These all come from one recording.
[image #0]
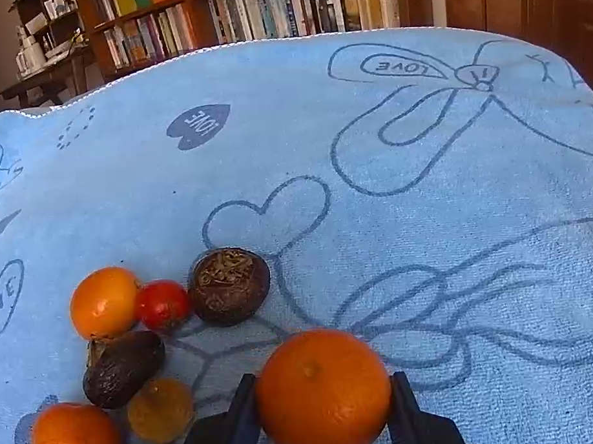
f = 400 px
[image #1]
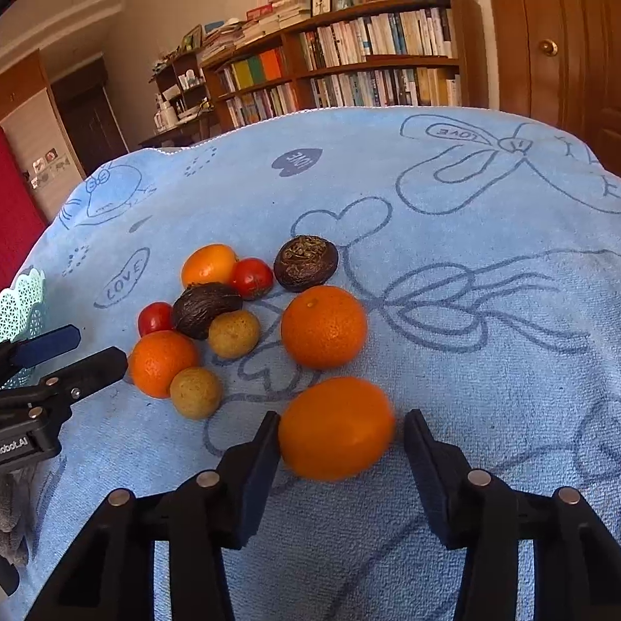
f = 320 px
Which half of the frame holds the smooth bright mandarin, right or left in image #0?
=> left
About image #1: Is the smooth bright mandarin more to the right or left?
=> left
